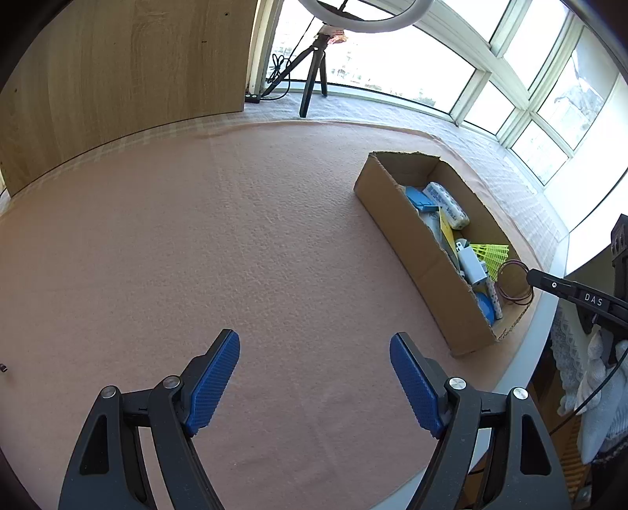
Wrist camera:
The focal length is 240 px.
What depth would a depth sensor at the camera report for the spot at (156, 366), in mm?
Roughly 152 mm from the viewpoint.
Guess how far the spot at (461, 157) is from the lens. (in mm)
Its depth is about 570 mm.
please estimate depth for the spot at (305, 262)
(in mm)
It's about 238 mm away.
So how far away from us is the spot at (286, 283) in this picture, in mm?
Close to 221 mm.
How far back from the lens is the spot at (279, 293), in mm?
Around 214 mm.
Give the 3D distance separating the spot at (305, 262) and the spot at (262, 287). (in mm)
They're about 51 mm apart.
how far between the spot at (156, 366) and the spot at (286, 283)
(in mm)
approx 139 mm
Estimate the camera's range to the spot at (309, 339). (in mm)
Roughly 200 mm.
